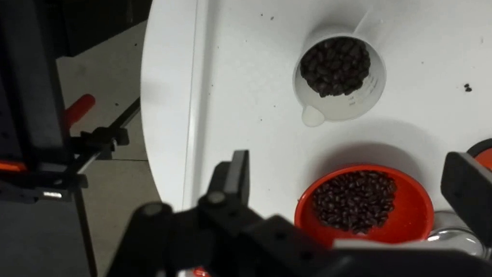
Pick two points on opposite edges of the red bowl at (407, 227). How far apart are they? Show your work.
Actual span: about 16.4 cm
Edge pixels: (295, 209), (430, 200)
Span in the image = sqrt((430 - 295)^2 + (209 - 200)^2) = 135 px
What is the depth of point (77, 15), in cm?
51.7
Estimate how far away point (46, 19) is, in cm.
34.1
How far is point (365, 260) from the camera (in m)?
0.086
